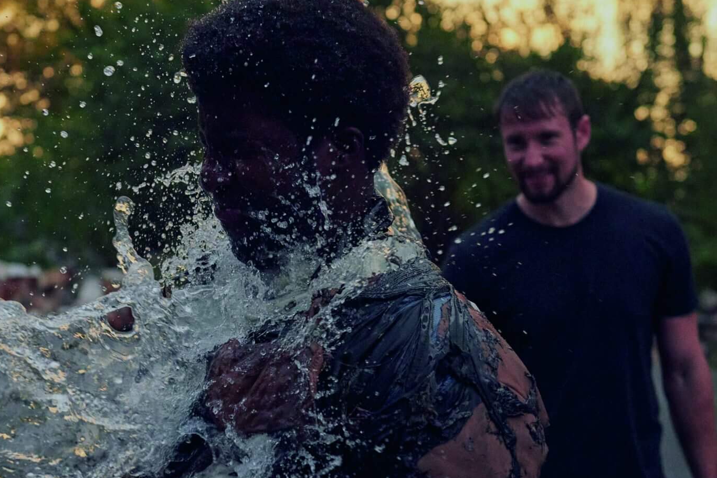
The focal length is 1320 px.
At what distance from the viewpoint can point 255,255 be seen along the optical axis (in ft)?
5.92

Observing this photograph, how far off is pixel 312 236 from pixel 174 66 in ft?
1.59

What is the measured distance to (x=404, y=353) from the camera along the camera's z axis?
160 cm

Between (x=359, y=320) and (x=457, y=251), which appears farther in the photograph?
(x=457, y=251)

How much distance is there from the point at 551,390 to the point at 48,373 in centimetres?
174

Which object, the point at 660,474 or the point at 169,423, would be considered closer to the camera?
the point at 169,423

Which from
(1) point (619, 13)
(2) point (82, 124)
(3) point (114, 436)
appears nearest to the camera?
(3) point (114, 436)

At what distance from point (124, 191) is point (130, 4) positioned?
7.00ft

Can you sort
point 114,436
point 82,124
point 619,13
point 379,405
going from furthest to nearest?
point 619,13 > point 82,124 > point 114,436 > point 379,405

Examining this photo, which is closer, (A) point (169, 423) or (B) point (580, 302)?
(A) point (169, 423)

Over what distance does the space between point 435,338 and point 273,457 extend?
9.7 inches

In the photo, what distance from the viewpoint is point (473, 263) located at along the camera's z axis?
3592 millimetres

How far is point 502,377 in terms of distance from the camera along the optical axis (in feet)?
5.51

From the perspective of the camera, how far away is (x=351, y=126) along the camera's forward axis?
1.81 m

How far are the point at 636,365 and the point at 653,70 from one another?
8.61 m

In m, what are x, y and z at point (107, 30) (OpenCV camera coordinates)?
(-0.73, -0.61, 3.82)

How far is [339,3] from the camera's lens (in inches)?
71.0

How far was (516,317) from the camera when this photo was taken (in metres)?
3.49

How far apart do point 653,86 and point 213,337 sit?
10.1 meters

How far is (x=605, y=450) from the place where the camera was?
3425mm

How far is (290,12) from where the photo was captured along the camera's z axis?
175 centimetres

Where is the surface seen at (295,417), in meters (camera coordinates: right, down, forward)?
(-0.08, 0.21, 1.59)

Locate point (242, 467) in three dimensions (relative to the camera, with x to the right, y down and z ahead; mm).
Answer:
(-143, 281, 1622)
